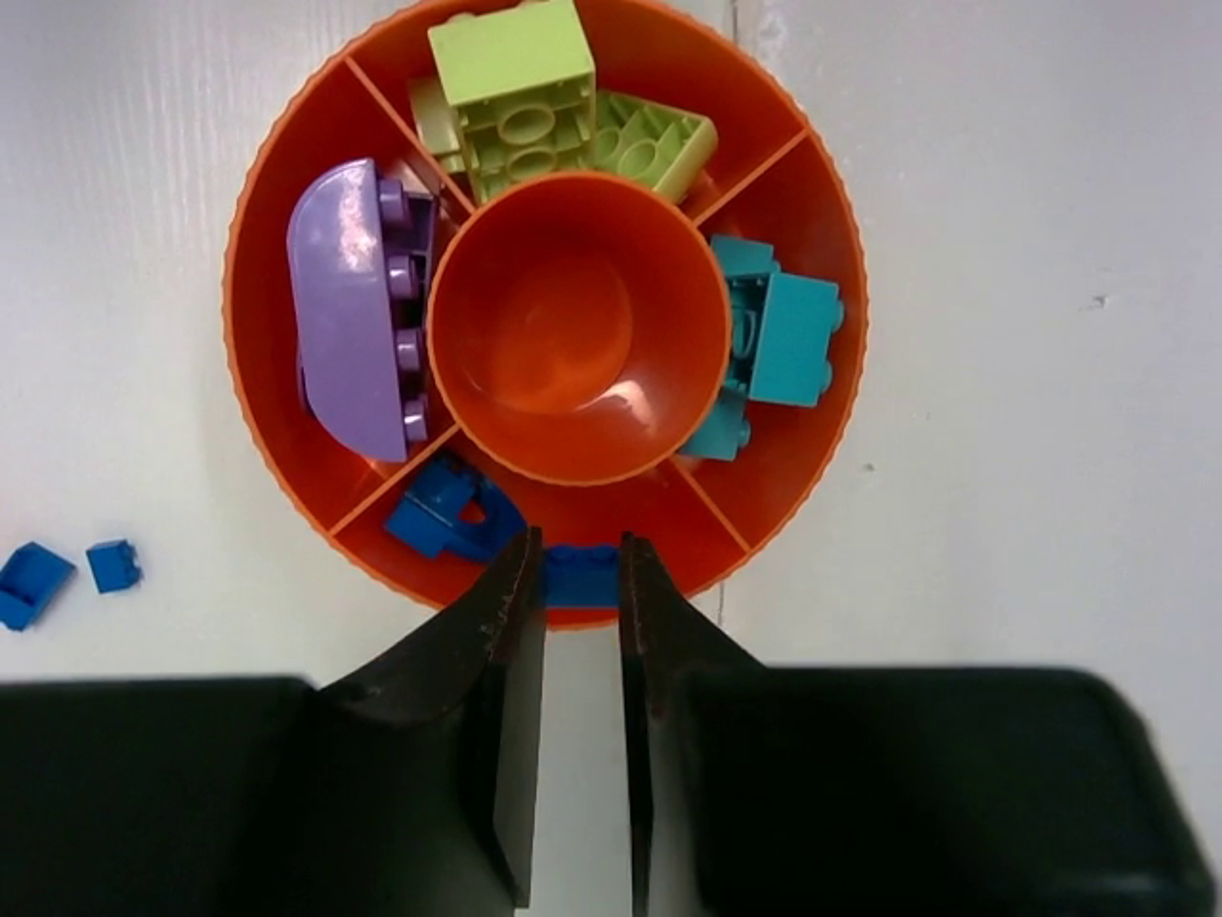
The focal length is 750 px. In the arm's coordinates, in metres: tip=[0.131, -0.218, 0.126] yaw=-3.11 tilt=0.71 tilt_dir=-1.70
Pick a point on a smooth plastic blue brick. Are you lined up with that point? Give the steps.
Smooth plastic blue brick: at (111, 558)
Spot straight below the gripper: (584, 552)
Error right in the picture: about -0.148 m
Error up in the picture: about -0.029 m
Picture right, in the arm's axes = (cos(yaw), sin(yaw)) = (cos(-3.11), sin(-3.11)) = (-1.000, -0.032)
Picture up, in the arm's axes = (-sin(yaw), cos(yaw)) = (0.032, -1.000)
Move = error right * picture right + error up * picture up = -0.148 * (-1.000, -0.032) + (-0.029) * (0.032, -1.000) = (0.147, 0.034) m
New position = tip + move = (0.131, -0.218) + (0.147, 0.034) = (0.278, -0.184) m
Distance to move = sqrt(0.147^2 + 0.034^2) = 0.151 m
Lined up (within 0.02 m)? 0.151 >= 0.02, so no
